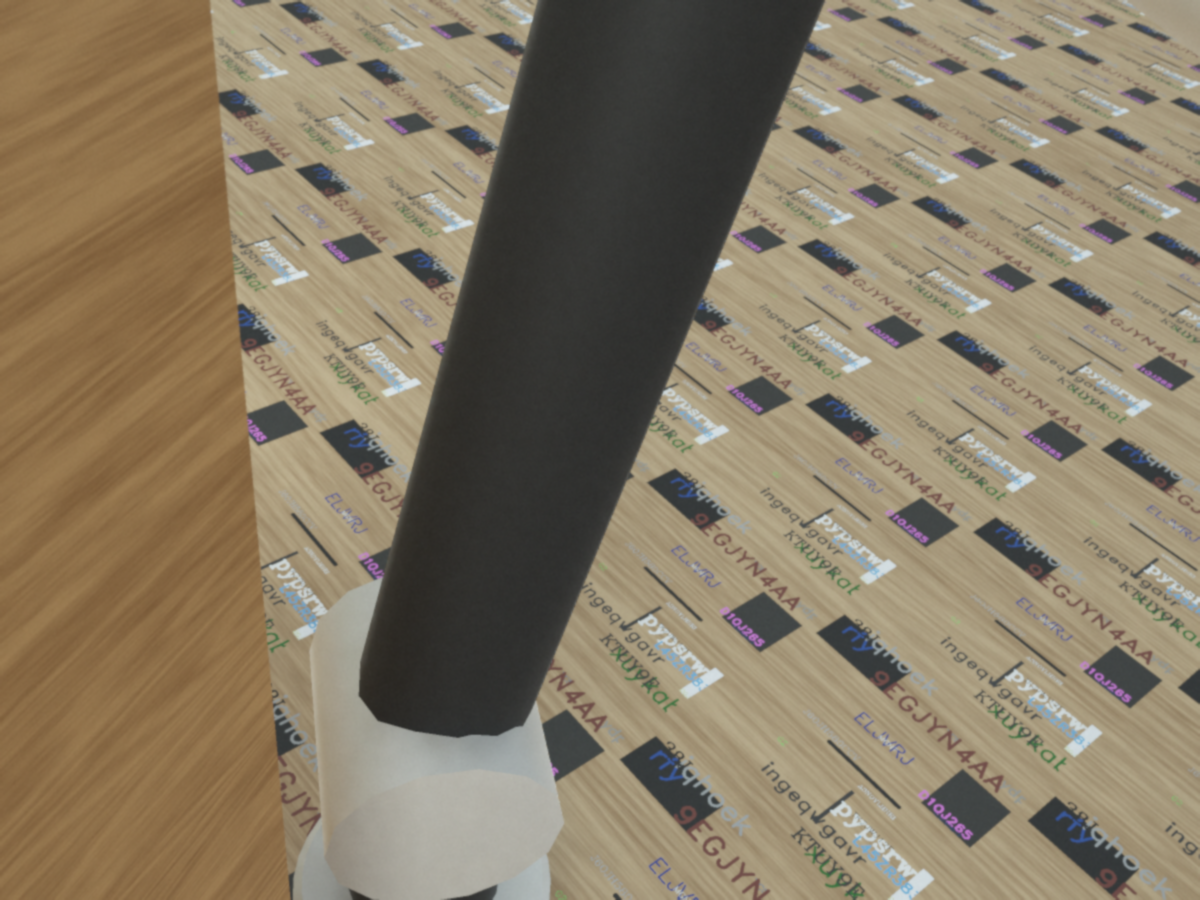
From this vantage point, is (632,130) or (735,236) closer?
(632,130)

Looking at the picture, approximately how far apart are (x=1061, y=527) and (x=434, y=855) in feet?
1.811

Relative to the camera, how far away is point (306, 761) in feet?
2.126

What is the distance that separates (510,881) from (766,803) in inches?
6.22

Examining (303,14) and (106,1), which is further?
(303,14)

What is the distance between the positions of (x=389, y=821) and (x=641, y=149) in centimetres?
26.7

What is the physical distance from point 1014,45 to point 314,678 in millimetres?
1315

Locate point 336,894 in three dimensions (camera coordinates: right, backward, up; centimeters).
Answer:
(-11.9, -55.9, -20.0)

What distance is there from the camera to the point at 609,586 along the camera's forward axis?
76.6 cm

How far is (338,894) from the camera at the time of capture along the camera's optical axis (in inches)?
22.00

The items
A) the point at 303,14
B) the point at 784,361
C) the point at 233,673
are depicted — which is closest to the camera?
the point at 233,673

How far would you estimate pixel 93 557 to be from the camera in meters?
0.206

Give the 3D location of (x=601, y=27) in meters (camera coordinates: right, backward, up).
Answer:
(0.000, -0.292, 0.099)

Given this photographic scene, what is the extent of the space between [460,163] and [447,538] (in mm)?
798

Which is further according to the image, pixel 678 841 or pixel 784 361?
pixel 784 361

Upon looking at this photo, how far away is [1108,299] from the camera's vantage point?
1.091 m

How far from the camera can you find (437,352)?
36.24 inches

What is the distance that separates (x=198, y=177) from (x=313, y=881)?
44.2 cm

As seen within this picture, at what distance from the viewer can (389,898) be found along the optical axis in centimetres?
48.4

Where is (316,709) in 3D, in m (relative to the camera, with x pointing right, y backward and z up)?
(-0.113, -0.496, -0.104)

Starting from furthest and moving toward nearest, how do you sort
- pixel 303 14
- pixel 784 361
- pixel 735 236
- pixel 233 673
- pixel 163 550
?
pixel 303 14, pixel 735 236, pixel 784 361, pixel 233 673, pixel 163 550

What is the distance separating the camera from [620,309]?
33.4 cm

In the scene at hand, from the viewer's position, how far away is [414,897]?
0.488 m
